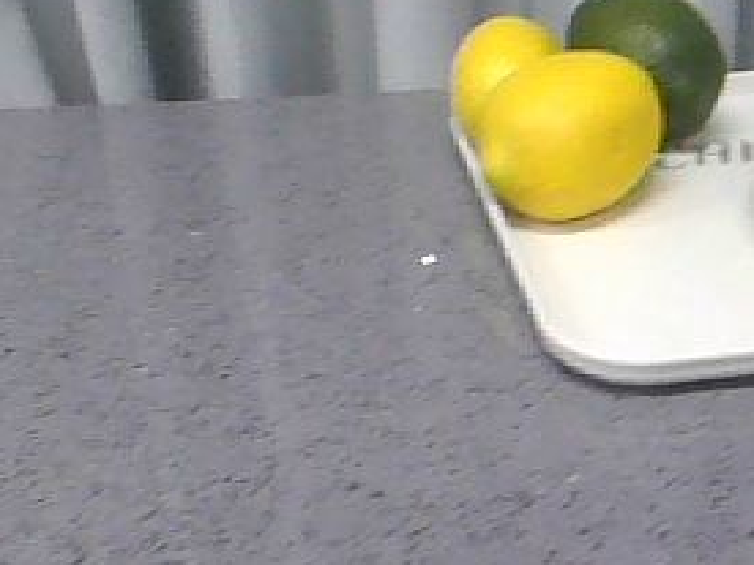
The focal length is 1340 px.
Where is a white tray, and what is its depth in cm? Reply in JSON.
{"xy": [684, 282], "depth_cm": 48.9}
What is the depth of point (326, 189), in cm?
57.5
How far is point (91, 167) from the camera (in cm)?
60.2
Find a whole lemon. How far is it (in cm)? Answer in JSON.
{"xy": [575, 118], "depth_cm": 50.7}
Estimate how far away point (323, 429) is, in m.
0.413
